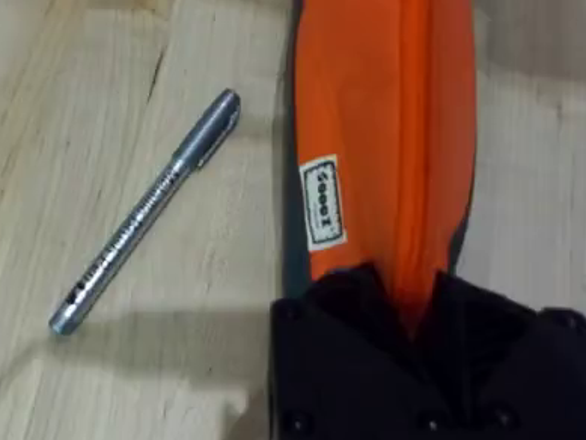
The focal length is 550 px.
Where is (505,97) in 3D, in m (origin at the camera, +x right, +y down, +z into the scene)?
(0.111, -0.064, 0.298)

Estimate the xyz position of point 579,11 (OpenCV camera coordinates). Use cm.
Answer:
(15.7, -11.5, 31.7)

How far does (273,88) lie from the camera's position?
11.35 inches

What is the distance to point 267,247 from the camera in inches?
10.39

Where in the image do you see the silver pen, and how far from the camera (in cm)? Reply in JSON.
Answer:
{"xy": [143, 211], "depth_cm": 25.7}

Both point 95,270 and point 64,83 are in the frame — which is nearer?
point 95,270

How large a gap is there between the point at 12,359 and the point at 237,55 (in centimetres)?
18.6

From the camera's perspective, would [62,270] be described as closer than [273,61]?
Yes

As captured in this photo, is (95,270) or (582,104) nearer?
(95,270)

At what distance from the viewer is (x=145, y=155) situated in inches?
10.70

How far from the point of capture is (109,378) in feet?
0.789

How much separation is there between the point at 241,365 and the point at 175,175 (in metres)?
0.095

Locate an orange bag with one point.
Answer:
(386, 127)

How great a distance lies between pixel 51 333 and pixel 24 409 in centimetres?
3.4

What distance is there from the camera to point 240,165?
0.275m

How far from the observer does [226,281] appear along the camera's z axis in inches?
10.14

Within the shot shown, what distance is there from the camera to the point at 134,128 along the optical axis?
0.275 metres

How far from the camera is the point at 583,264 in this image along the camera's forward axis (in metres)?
0.275

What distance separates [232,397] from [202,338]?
0.097 ft
